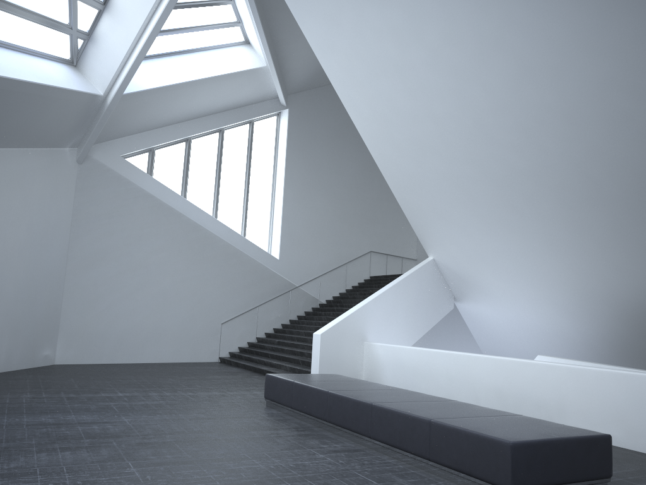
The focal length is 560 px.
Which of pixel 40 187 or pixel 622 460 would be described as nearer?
pixel 622 460

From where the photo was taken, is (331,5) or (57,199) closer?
(331,5)

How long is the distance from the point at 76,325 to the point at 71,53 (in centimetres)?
720

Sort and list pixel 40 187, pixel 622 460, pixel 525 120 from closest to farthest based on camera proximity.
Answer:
pixel 622 460 → pixel 525 120 → pixel 40 187

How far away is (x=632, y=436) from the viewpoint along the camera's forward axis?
7.97m

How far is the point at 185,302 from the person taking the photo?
18.0m

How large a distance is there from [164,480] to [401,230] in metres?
21.7

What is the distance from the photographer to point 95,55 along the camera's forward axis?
13917mm

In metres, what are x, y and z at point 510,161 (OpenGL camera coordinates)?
(3.67, 1.59, -10.98)

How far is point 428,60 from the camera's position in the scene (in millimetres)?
10511

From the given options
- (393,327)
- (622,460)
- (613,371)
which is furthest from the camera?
(393,327)

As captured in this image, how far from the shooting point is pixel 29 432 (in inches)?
276

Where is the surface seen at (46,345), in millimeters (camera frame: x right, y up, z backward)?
(-7229, -2695, -14620)

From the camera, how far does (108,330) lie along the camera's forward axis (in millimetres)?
16155

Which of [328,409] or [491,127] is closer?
[328,409]

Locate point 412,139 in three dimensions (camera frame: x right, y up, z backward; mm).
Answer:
(2109, 2405, -13124)

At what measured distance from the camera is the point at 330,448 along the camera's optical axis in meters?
7.05

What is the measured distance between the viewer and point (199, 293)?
18359 mm

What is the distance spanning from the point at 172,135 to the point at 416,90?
30.7ft

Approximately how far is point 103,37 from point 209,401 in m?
9.19

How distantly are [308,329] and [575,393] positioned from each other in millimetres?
10981

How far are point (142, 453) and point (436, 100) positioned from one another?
8412mm

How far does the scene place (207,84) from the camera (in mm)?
17245
